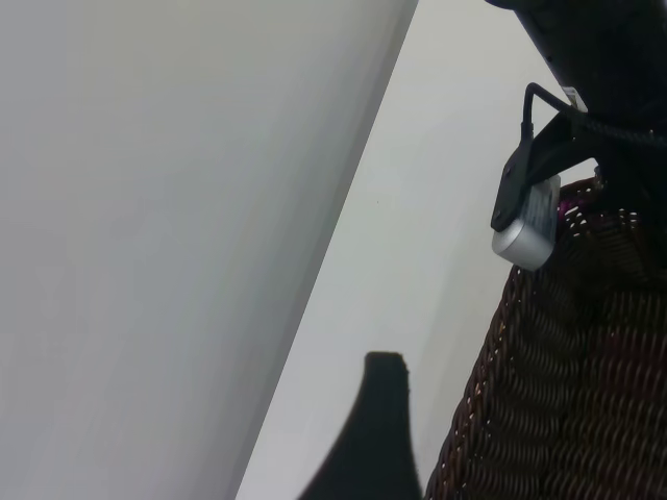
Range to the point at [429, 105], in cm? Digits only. 68.1
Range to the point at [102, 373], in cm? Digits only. 59.9
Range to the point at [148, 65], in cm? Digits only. 57.6
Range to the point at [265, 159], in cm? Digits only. 69.3
